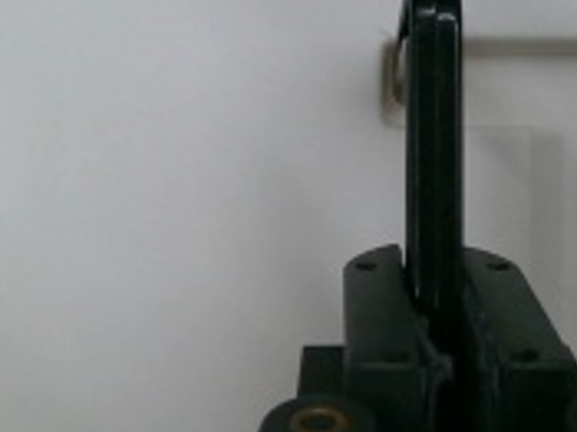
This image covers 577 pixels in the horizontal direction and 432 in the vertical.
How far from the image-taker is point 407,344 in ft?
0.26

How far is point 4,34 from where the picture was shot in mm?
147

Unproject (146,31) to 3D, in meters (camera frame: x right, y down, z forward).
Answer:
(-0.027, -0.035, 0.144)

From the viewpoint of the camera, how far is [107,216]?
0.14m

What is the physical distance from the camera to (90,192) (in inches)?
5.72

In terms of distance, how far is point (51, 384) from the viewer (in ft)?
0.48

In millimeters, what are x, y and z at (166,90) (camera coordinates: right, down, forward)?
(-23, -24, 144)

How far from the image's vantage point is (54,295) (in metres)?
0.15

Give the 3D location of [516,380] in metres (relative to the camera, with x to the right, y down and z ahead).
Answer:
(0.023, 0.017, 0.071)

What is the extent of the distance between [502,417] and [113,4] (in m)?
0.11

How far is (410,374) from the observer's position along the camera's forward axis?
7.4 cm

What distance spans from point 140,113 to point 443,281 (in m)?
0.08

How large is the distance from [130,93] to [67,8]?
0.067ft

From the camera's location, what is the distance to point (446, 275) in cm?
9.0

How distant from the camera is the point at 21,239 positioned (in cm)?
14.7

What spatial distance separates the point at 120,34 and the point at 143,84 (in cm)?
1.0
